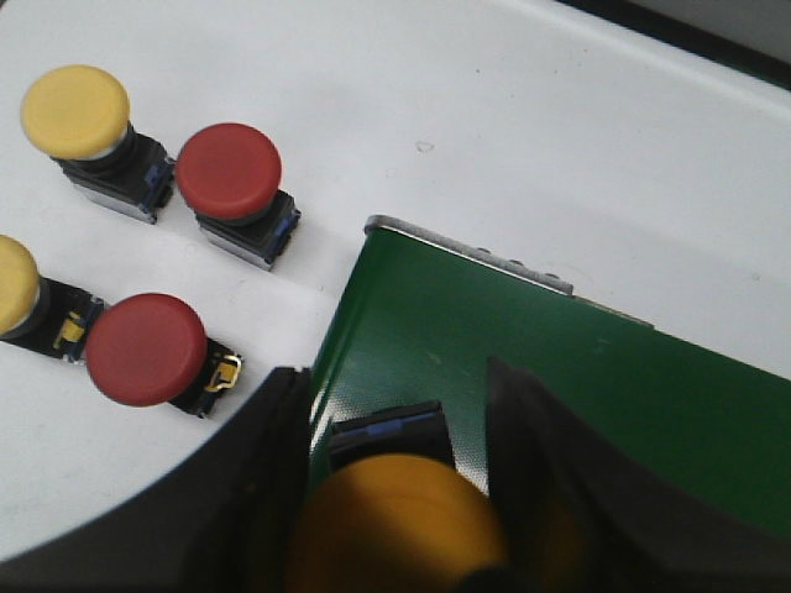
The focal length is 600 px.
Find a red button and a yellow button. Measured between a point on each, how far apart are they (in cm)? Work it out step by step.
Red button: at (146, 346), depth ≈ 20.2 cm
Yellow button: at (76, 108), depth ≈ 22.4 cm
Offset in the image plane ≈ 9.2 cm
Depth offset = 22.4 - 20.2 = 2.2 cm
Distance = sqrt(offset in the image plane^2 + depth offset^2) = sqrt(9.2^2 + 2.2^2) = 9.5 cm
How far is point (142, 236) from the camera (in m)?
0.288
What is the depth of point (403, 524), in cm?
9.7
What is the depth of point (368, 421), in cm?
11.8
